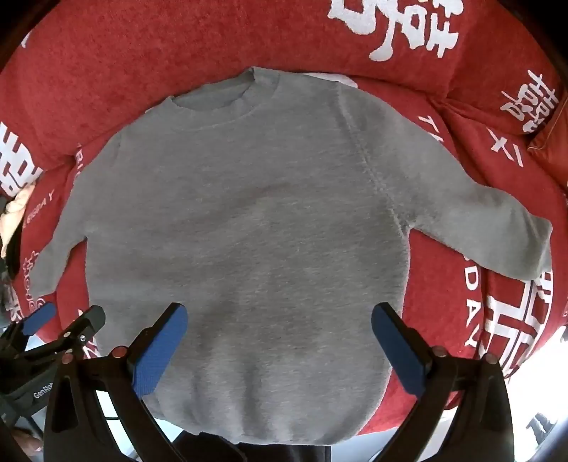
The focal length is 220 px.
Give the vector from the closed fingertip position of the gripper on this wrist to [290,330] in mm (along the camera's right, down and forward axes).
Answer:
(9, 45, 61)

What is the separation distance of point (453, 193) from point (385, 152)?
0.101m

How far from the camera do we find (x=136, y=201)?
23.4 cm

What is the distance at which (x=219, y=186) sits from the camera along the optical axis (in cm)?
22.1

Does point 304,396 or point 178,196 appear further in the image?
point 178,196

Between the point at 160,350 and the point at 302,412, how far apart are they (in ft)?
0.619

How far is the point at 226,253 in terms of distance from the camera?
20.8 cm

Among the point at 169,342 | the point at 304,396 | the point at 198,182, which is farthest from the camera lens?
the point at 198,182

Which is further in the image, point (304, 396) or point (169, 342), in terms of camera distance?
point (304, 396)

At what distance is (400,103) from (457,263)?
8.74 inches

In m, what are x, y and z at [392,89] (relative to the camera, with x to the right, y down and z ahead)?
(0.164, -0.220, 0.229)

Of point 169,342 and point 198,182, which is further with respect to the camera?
point 198,182

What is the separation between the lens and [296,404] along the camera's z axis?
18.3 centimetres

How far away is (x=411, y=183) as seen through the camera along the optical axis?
0.195 m

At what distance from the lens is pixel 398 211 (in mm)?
191

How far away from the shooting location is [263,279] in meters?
0.201

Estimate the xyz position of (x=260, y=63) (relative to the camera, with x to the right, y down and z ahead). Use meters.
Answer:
(-0.023, -0.214, 0.199)

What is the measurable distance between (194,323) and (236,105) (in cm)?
25.9

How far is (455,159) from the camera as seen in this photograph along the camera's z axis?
208 millimetres

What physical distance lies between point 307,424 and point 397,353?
193mm

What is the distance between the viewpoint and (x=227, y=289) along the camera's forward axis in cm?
20.2

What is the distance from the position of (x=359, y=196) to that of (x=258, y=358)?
184 mm

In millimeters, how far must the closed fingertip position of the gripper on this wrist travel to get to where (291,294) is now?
69

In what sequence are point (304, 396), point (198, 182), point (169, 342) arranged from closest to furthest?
point (169, 342) < point (304, 396) < point (198, 182)

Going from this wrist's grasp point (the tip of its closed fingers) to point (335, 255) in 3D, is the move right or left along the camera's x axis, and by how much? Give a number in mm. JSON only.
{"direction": "right", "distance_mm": 51}

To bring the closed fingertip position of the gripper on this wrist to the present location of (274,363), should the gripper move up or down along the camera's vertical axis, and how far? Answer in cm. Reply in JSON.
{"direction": "down", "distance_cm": 7.9}

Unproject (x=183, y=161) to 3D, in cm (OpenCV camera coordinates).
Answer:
(-11.5, -9.6, 23.3)
